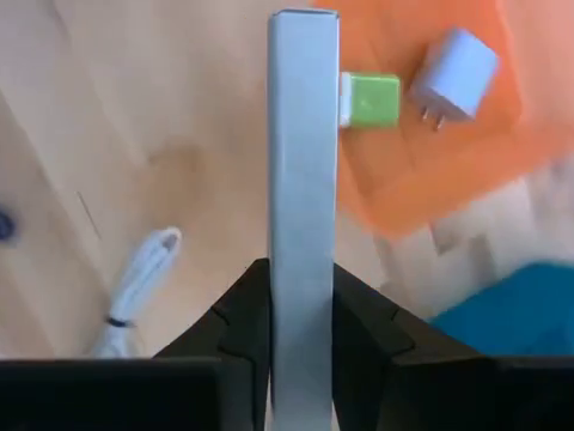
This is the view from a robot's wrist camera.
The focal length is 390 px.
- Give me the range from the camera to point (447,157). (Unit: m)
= 0.291
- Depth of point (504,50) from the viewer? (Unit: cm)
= 29.0
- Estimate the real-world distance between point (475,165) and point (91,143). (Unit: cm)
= 26.7
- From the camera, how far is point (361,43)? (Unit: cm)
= 26.1
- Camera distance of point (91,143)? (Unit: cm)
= 22.6
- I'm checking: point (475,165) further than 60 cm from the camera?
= no
